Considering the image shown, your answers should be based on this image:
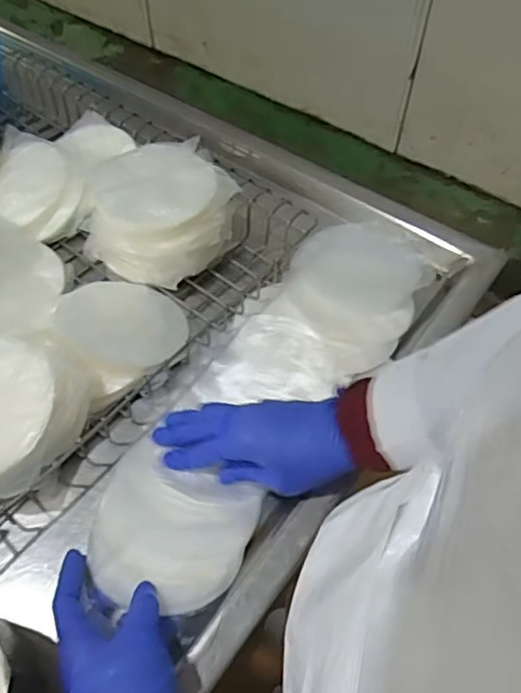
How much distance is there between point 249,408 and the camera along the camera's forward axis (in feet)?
1.728

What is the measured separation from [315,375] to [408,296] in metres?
0.135

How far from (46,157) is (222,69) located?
1.421m

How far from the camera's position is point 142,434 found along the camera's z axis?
547 mm

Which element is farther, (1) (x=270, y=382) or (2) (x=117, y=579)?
(1) (x=270, y=382)

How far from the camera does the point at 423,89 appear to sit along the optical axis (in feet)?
4.897

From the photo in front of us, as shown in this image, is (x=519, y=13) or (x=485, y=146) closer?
(x=519, y=13)

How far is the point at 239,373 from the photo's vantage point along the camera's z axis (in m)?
0.573

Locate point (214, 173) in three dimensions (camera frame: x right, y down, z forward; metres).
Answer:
(-0.048, -0.178, 0.621)

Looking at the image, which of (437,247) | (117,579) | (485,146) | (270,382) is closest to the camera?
(117,579)

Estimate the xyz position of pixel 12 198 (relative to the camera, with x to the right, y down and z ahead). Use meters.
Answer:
(-0.272, -0.162, 0.653)

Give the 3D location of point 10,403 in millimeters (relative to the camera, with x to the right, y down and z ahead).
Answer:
(-204, 47, 491)

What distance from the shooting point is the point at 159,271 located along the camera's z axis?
60.8 centimetres

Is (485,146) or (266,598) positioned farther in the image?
(485,146)

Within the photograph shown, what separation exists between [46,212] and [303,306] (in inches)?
11.44

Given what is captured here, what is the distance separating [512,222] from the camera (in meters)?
1.555

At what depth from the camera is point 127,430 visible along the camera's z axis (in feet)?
1.794

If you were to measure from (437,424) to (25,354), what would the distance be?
0.336m

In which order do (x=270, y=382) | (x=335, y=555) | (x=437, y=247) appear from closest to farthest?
(x=335, y=555), (x=270, y=382), (x=437, y=247)

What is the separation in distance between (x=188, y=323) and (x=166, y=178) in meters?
0.152

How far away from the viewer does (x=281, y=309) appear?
60.1cm

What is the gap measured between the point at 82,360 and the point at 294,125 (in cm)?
154.8

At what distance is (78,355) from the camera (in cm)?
52.9
